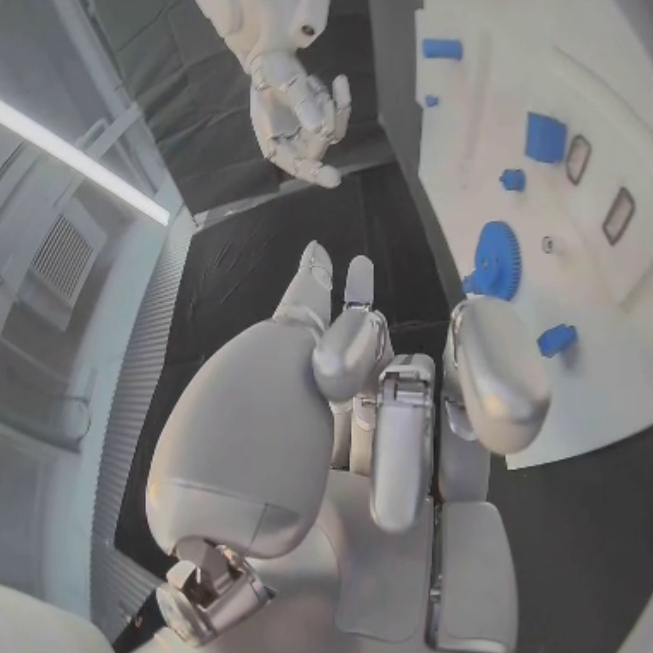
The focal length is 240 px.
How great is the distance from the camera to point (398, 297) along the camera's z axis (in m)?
0.808

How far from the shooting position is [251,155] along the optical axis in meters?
1.103

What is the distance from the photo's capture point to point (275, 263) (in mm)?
1024

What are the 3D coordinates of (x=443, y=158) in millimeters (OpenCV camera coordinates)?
(166, -190, 276)

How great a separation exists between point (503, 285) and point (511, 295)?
0.011 m

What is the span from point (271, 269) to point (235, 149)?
622 mm

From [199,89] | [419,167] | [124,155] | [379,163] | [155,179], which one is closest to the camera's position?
[419,167]

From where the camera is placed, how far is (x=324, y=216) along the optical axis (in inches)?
42.23

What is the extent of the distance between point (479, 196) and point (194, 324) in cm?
114.8

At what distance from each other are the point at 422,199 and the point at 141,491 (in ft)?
4.157

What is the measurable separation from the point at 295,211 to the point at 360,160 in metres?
0.488

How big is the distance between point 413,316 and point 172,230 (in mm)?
1773

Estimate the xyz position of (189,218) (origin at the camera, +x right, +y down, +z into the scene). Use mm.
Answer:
(-1027, -667, 1500)

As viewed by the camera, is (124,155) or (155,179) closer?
(124,155)

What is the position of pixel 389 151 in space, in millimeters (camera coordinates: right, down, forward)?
(389, -838, 1228)

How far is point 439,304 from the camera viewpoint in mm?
760

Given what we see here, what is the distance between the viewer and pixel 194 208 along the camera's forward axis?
4.117 ft

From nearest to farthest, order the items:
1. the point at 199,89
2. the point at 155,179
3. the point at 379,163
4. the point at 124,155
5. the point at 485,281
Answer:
1. the point at 485,281
2. the point at 199,89
3. the point at 379,163
4. the point at 124,155
5. the point at 155,179

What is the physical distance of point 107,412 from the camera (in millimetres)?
951

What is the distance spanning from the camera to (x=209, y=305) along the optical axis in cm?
103.4

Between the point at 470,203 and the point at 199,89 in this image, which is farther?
the point at 199,89

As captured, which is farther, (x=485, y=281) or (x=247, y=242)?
(x=247, y=242)

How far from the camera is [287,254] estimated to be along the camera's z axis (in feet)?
3.363
